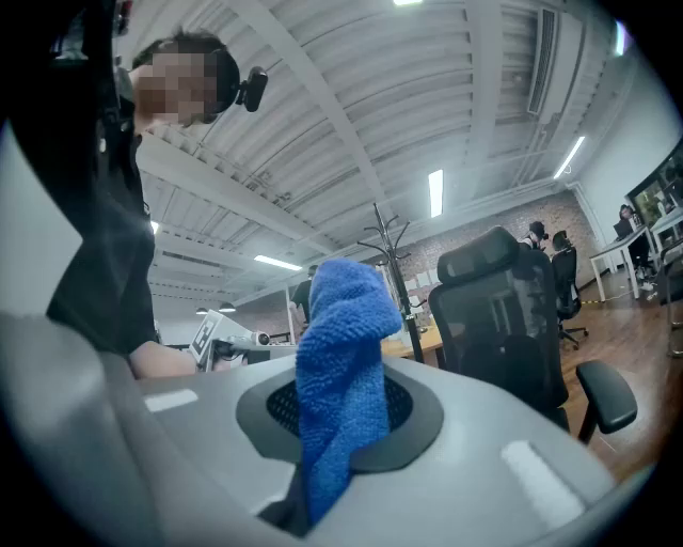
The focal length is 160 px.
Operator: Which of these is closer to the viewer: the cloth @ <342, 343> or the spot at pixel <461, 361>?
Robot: cloth @ <342, 343>
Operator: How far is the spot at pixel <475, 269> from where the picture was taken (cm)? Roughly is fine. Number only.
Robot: 54
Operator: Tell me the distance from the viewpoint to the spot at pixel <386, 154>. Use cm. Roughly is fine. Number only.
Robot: 177
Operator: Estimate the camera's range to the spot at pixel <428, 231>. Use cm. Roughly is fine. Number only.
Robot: 308
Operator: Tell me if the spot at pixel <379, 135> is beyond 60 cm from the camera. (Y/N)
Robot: Y
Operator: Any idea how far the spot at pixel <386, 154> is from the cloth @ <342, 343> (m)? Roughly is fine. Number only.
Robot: 2.37
